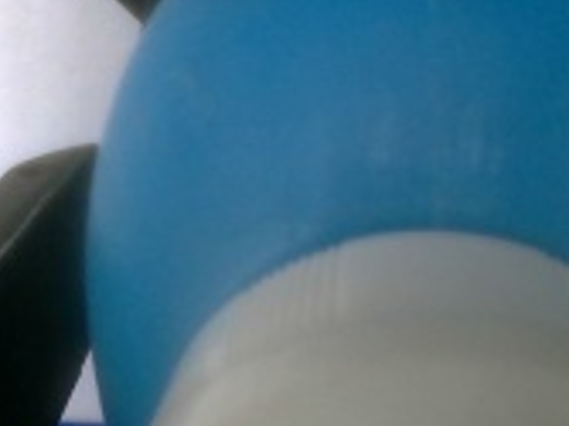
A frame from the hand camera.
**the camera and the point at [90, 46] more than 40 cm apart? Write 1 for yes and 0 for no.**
0

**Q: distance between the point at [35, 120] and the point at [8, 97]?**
The distance of the point at [35, 120] from the point at [8, 97] is about 1.3 cm.

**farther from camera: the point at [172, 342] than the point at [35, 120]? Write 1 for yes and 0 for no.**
0

